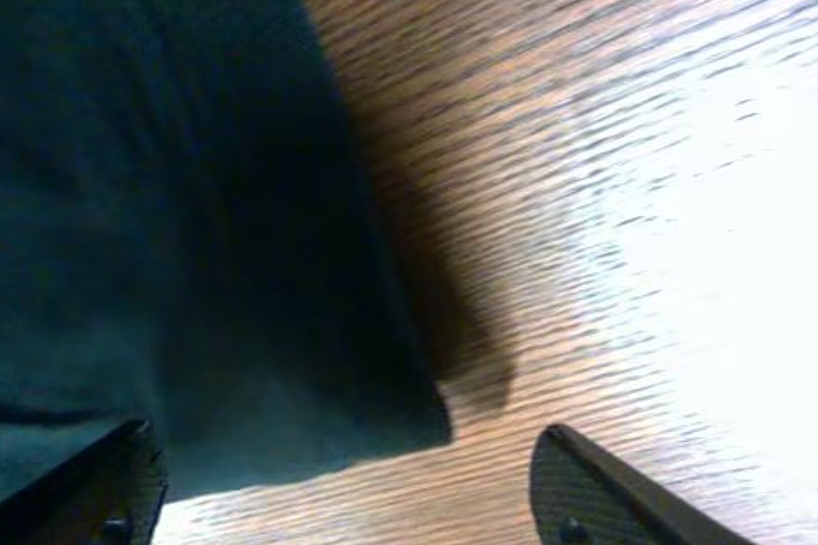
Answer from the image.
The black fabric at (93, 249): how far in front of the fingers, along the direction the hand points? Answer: 0.015 m
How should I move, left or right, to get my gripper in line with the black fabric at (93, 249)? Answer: left
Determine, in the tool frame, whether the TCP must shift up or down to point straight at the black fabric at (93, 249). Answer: up
